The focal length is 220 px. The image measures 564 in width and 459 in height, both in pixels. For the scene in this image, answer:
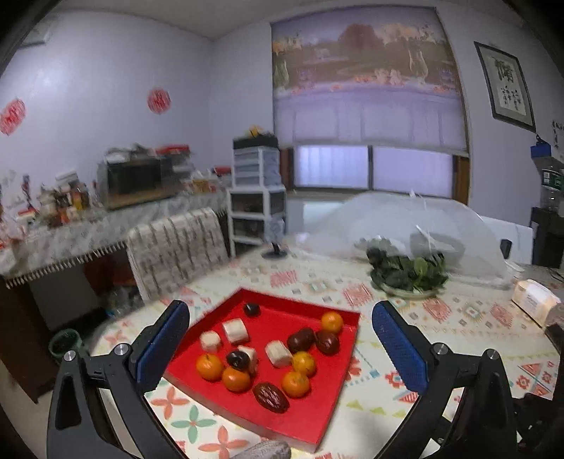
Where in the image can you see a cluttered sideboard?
(87, 226)

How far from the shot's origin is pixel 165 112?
1517 mm

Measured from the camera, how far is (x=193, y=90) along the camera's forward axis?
170.1cm

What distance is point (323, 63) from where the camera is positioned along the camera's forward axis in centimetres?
127.7

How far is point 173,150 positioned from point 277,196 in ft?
3.115

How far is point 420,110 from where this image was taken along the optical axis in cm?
107.2

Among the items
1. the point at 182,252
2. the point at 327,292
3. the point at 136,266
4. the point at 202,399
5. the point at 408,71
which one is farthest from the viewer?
the point at 408,71

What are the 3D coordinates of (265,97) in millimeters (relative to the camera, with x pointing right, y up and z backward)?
(-141, 1214, -1596)

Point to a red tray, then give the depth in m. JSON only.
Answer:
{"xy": [310, 417], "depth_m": 0.178}

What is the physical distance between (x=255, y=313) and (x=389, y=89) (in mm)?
1622

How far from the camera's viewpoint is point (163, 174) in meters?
1.233

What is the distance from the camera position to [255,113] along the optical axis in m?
1.682

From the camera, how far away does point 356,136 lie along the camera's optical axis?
1.359 metres

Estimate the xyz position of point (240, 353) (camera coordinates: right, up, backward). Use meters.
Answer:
(-0.048, -0.134, -0.224)

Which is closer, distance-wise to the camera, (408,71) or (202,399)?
(202,399)

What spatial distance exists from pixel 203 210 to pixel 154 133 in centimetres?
130.0

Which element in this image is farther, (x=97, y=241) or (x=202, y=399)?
(x=97, y=241)

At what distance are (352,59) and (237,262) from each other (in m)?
1.664

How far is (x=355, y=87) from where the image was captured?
1.241 meters
